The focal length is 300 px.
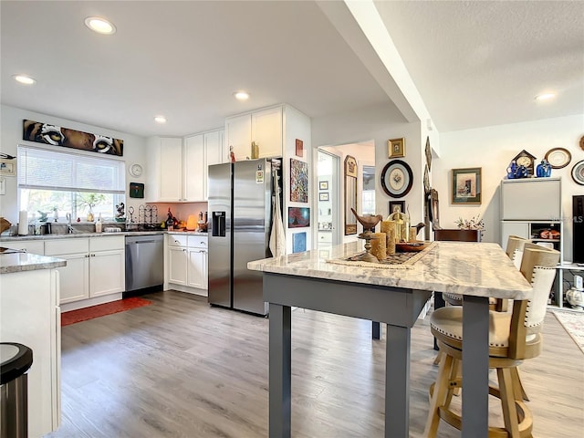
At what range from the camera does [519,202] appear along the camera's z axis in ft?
13.2

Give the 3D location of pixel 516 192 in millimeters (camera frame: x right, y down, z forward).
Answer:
(2998, -348, 4055)

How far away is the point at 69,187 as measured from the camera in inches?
165

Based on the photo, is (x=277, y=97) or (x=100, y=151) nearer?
(x=277, y=97)

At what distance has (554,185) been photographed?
3865 mm

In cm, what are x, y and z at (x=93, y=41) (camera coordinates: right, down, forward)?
(-149, -133, 228)

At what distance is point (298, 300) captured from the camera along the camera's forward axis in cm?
134

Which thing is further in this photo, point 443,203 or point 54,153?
point 443,203

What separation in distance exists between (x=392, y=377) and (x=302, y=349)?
1.58 meters

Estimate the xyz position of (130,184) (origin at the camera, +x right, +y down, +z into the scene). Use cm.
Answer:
(-257, -55, 484)

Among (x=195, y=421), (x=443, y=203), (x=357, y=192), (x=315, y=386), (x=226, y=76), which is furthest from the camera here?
(x=357, y=192)

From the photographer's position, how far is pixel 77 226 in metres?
4.18

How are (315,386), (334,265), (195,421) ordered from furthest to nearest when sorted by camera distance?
1. (315,386)
2. (195,421)
3. (334,265)

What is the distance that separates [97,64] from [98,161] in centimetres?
232

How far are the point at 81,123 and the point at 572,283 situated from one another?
7.05m

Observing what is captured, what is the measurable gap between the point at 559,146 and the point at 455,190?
1.34 meters

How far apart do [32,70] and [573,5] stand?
13.7 ft

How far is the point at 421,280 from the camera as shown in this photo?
3.46 ft

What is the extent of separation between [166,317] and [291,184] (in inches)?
83.6

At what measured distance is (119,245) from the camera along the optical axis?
4.16m

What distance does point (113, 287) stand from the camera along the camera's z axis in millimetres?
4094

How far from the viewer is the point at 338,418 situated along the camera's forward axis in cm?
171

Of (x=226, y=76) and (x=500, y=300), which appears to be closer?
(x=500, y=300)
